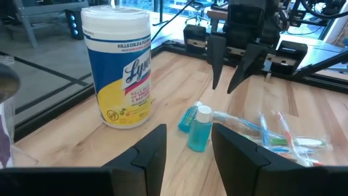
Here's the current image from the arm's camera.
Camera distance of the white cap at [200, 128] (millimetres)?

That's 297 mm.

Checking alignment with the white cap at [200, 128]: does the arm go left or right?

Hmm, right.

